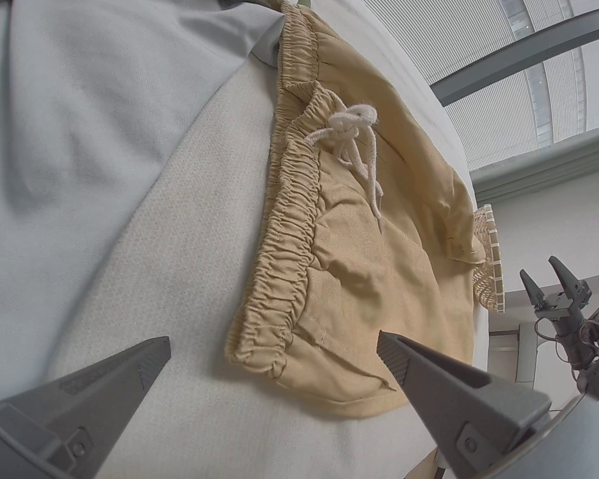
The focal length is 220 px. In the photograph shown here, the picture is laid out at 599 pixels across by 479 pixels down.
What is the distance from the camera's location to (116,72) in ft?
0.206

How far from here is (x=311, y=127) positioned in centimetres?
14.2

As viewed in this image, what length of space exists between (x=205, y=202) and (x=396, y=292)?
19.2cm

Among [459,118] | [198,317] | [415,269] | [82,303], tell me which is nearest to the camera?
[82,303]

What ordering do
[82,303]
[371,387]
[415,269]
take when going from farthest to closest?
[415,269] > [371,387] > [82,303]

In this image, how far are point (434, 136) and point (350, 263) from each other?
1.831 feet

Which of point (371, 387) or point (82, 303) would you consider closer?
point (82, 303)

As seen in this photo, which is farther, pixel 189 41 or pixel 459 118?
pixel 459 118

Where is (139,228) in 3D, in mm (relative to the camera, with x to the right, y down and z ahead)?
(-67, -4, 80)

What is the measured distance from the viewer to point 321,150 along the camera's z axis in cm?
15.2

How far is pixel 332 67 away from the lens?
0.490ft

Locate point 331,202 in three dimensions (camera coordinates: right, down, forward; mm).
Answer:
(22, -25, 148)

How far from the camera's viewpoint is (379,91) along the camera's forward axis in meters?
0.158

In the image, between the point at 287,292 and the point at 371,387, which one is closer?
the point at 287,292

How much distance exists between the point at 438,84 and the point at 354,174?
1.479m

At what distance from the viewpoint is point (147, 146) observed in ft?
0.266

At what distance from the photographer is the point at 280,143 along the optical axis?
0.140 metres

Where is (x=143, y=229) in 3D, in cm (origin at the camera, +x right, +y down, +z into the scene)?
(-6.6, -0.4, 8.1)

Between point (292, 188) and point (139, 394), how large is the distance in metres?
0.122

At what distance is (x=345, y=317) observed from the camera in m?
0.140

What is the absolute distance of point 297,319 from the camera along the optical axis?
10.8 centimetres

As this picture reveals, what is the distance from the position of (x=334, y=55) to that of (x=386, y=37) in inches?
26.57

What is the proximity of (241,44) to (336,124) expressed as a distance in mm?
89
